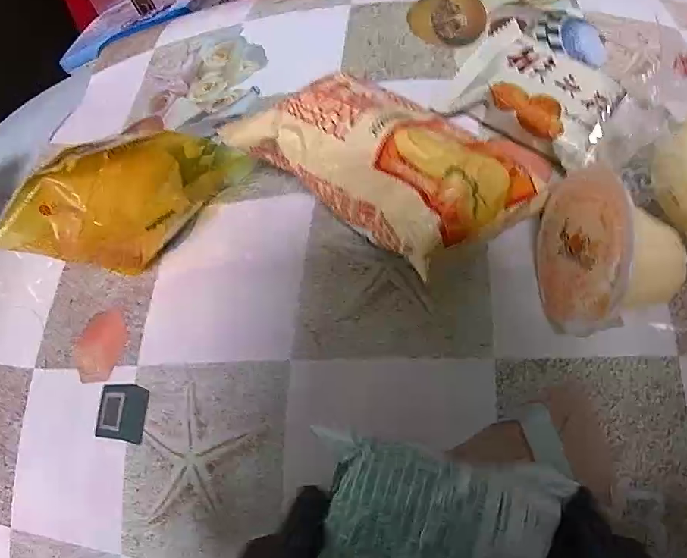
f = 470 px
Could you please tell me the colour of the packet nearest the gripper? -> Pale green
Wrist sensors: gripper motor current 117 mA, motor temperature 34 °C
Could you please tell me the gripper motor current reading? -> The gripper motor current is 117 mA.
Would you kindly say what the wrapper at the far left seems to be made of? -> Shiny, partly see-through plastic
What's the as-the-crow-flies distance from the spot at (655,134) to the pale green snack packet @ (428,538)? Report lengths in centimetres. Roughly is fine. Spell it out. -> Fourteen centimetres.
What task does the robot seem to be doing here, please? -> Picking up or placing snack packets
